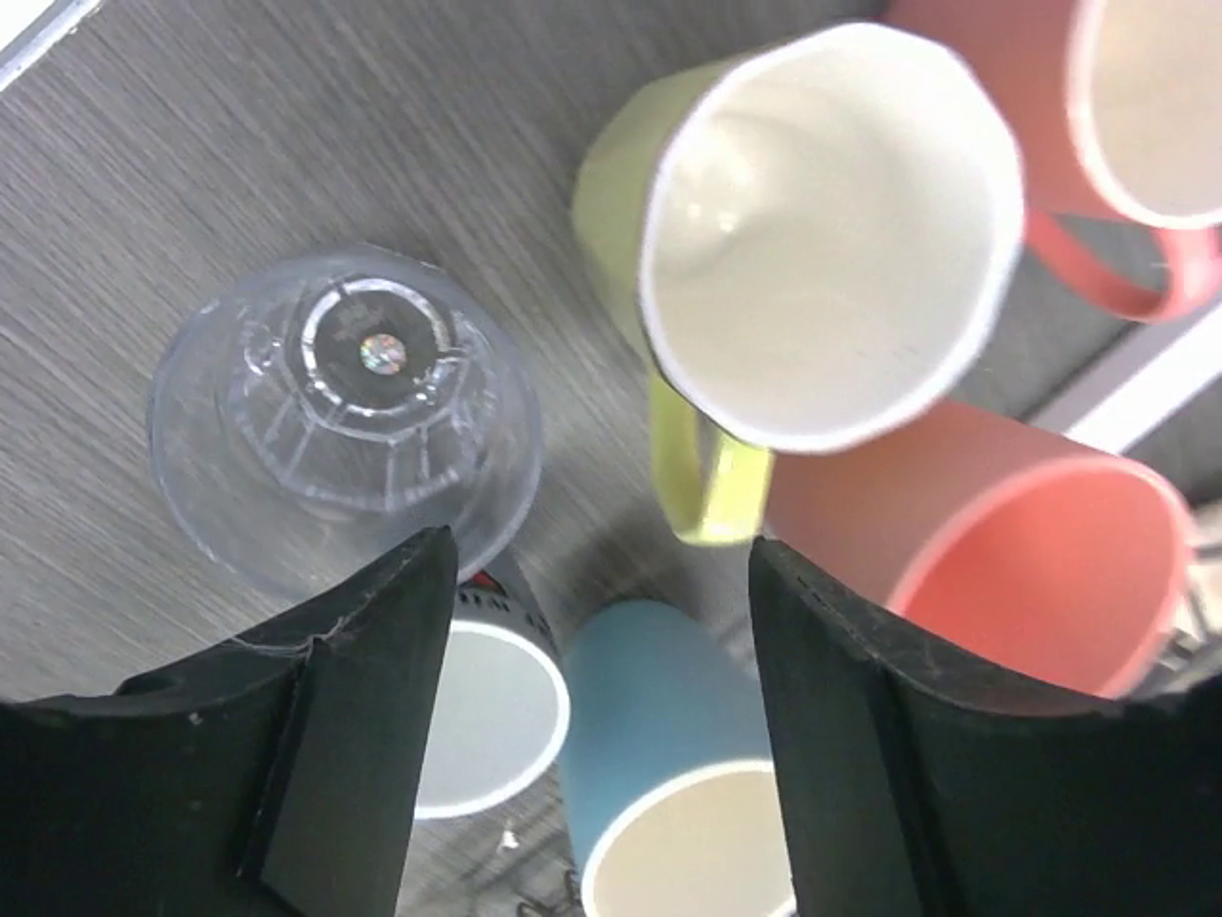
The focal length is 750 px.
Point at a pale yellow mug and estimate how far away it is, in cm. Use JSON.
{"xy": [799, 209], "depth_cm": 20.8}
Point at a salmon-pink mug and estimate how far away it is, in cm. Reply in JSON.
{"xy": [1152, 161], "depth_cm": 18.1}
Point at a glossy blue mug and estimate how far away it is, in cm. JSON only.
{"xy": [669, 782], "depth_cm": 20.7}
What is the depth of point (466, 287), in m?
0.243
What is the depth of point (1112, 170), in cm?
17.7
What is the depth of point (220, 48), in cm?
20.3
